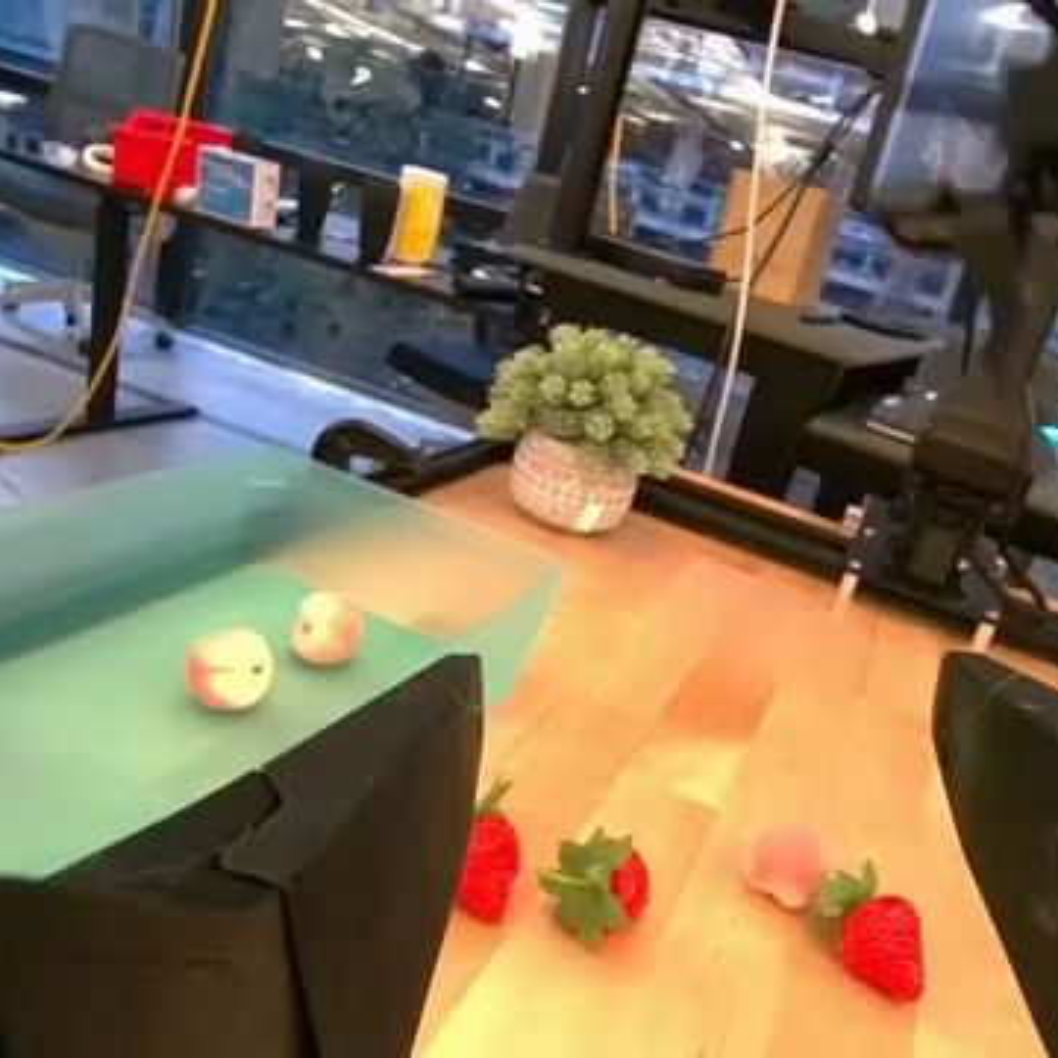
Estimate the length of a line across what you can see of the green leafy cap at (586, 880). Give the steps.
Real size ≈ 3.3 cm
Endpoints: (582, 938), (589, 838)
Size in pixels = √((589 - 582)² + (938 - 838)²) = 100 px
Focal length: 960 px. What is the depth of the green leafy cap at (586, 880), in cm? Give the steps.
Distance from the camera = focal length × real size / size in pixels = 960 × 3.3 / 100 = 31.7 cm
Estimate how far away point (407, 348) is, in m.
3.044
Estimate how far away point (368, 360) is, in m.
3.509
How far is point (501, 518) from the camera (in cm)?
69.1
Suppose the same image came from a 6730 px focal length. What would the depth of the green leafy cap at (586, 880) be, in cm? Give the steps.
Distance from the camera = focal length × real size / size in pixels = 6730 × 3.3 / 100 = 222.1 cm
